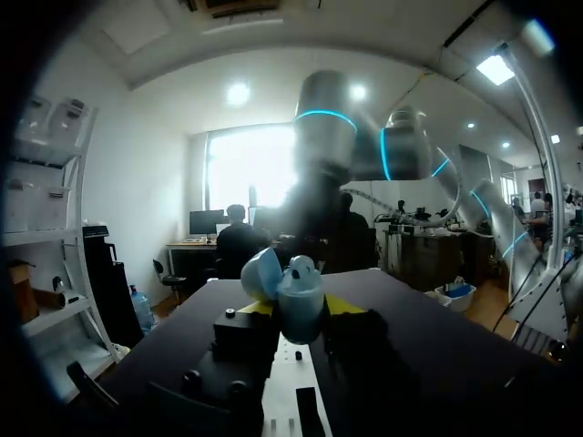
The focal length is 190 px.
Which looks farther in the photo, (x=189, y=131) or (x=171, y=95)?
(x=189, y=131)

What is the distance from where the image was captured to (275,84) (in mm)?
1819

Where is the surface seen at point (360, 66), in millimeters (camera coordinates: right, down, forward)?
(649, -1691, 1477)

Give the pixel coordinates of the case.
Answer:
[300,295]

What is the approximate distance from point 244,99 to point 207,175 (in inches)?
53.48

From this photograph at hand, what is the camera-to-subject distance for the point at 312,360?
247 mm

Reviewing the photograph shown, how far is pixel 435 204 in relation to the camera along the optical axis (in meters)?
2.411

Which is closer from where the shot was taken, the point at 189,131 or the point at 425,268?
the point at 425,268

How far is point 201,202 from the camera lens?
108.57 inches

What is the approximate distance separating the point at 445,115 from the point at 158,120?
13.303 feet

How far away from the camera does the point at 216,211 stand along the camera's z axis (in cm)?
251.4

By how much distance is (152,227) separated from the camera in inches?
72.75

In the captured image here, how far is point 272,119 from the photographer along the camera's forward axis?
2.646 m

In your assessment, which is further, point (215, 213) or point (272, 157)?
point (272, 157)

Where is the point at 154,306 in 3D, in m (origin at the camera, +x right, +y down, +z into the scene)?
(-1.785, 1.026, 1.677)

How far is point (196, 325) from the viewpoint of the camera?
0.343m

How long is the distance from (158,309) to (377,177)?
250.6cm

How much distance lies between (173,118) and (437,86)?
11.796 feet
